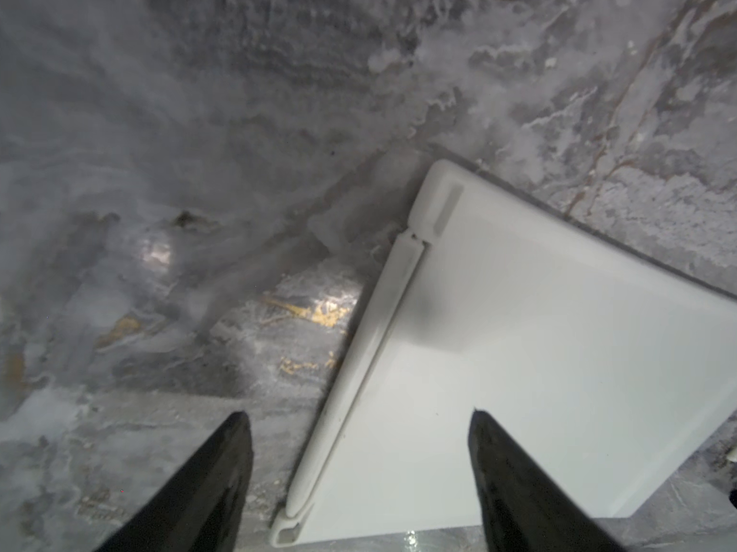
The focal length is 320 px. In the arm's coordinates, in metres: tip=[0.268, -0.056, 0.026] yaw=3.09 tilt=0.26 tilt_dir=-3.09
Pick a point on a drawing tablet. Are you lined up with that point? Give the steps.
Drawing tablet: pixel (555, 350)
Spot straight below the gripper: (350, 384)
Error right in the picture ≈ 0.085 m
Error up in the picture ≈ -0.004 m
Picture right, in the arm's axes = (cos(yaw), sin(yaw)) = (cos(3.09), sin(3.09)) = (-0.999, 0.052)
Picture up, in the arm's axes = (-sin(yaw), cos(yaw)) = (-0.052, -0.999)
Move = error right × picture right + error up × picture up = 0.085 × (-0.999, 0.052) + (-0.004) × (-0.052, -0.999) = (-0.085, 0.008) m
Target = tip + move = (0.268, -0.056) + (-0.085, 0.008) = (0.183, -0.048) m
Distance to move = √((-0.085)² + 0.008²) = 0.085 m
Lined up (within 0.02 m)? 0.085 ≥ 0.02, so no
